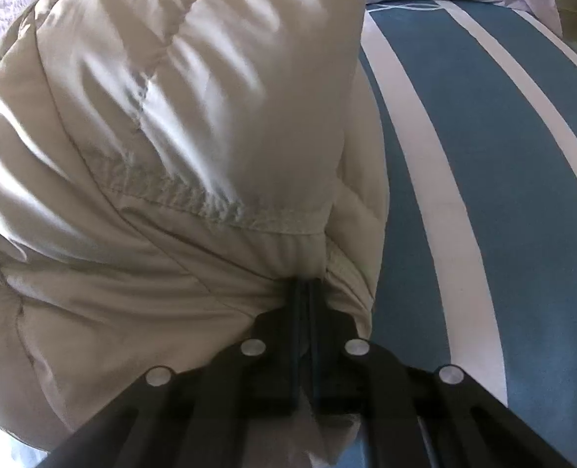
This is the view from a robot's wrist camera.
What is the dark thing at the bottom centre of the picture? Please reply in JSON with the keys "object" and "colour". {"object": "gripper fingers", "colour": "black"}
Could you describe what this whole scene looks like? A shiny beige padded garment or piece of fabric, with stitched seams and folds, fills the left side of the view. It lies on dark blue fabric with pale stripes, and the black gripper fingers reach in from the bottom edge.
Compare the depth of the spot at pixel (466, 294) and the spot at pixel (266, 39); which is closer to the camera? the spot at pixel (266, 39)
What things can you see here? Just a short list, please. beige padded fabric, blue and white striped cloth, black gripper fingers
